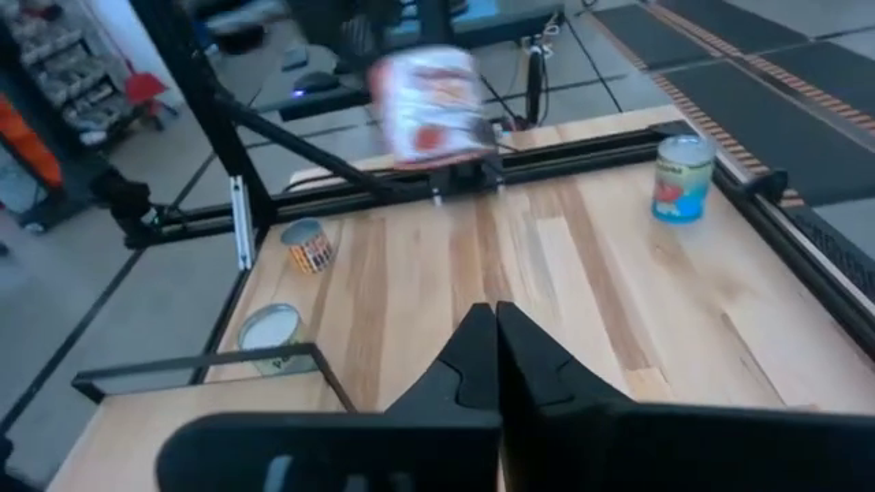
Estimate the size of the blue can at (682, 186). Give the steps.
Real span ≈ 11.7 cm
Edges: (679, 223), (688, 135)
Span in pixels = √((688 − 679)² + (223 − 135)²) = 88 px
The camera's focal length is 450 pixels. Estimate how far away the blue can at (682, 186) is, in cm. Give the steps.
Depth = focal length × real span / span in pixels = 450 × 11.7 / 88 = 59.8 cm
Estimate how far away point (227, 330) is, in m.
0.62
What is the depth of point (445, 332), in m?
0.55
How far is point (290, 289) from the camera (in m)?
0.66
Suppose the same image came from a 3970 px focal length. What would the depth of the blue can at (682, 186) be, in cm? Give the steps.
Depth = focal length × real span / span in pixels = 3970 × 11.7 / 88 = 527.8 cm
